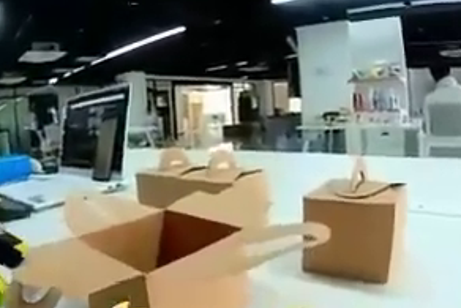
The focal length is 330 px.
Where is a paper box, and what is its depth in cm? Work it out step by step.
Pixel: (161, 187)
Edge pixels: (138, 172), (266, 188)
Apparent size = sqrt((266 - 138)^2 + (188 - 172)^2) = 129 px
Real size ≈ 20.3 cm
Distance from the camera = focal length * real size / apparent size = 330 * 20.3 / 129 = 51.9 cm
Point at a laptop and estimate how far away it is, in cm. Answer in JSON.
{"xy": [95, 117], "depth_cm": 88.4}
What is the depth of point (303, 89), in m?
5.31
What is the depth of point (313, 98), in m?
5.20
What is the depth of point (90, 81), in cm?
548.4
